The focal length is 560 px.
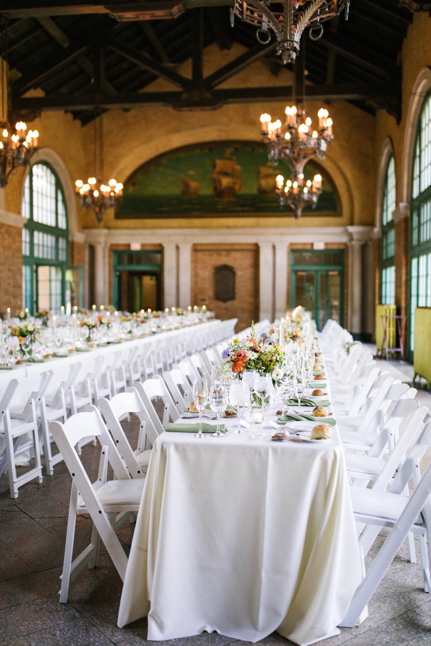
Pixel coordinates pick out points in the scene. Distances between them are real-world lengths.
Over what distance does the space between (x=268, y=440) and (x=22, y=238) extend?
13.5m

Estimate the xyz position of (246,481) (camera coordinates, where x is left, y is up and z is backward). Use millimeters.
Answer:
(-144, -732, -2594)

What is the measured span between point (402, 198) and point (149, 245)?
8.79 m

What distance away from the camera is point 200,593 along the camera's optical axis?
261cm

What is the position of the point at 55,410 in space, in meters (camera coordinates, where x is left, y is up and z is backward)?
(1.44, -0.79, -5.06)

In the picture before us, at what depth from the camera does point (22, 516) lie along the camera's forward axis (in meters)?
3.87

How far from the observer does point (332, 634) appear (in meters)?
2.51

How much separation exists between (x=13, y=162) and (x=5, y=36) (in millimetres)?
3886

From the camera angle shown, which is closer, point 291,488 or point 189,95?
point 291,488

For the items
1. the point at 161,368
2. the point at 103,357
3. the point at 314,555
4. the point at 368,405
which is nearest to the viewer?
the point at 314,555

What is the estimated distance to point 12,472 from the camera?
4.21m

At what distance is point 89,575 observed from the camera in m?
3.09

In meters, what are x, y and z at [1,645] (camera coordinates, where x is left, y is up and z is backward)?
(0.93, -1.41, -2.46)

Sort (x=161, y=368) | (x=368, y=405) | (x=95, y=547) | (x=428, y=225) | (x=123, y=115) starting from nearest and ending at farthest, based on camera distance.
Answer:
(x=95, y=547) < (x=368, y=405) < (x=161, y=368) < (x=428, y=225) < (x=123, y=115)

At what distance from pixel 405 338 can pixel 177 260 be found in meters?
8.41

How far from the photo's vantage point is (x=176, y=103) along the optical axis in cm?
1279

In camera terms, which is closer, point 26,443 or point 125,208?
point 26,443

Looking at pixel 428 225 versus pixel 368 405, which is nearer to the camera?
pixel 368 405

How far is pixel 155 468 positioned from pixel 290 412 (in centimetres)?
108

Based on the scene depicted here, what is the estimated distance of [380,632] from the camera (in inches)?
101

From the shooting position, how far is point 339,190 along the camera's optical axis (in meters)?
18.0

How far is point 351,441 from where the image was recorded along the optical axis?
12.9 feet

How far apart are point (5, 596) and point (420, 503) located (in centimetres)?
210
